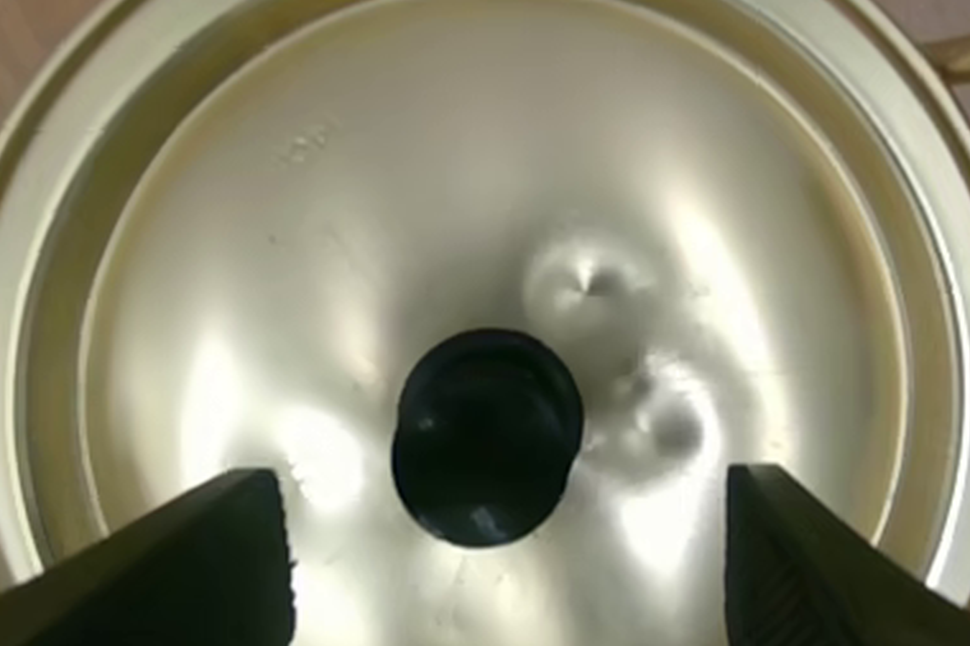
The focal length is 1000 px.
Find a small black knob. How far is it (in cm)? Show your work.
Location: (488, 412)
Edge pixels: (451, 539), (520, 333)
Span in the image = sqrt((520 - 451)^2 + (539 - 333)^2) = 217 px
Actual span ≈ 3.1 cm
Distance = focal length * actual span / span in the image = 1000 * 3.1 / 217 = 14.3 cm
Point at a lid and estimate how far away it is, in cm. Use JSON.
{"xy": [468, 157], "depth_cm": 15.3}
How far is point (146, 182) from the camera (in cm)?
15.4
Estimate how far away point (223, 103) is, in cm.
15.4
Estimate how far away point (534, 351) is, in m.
0.145
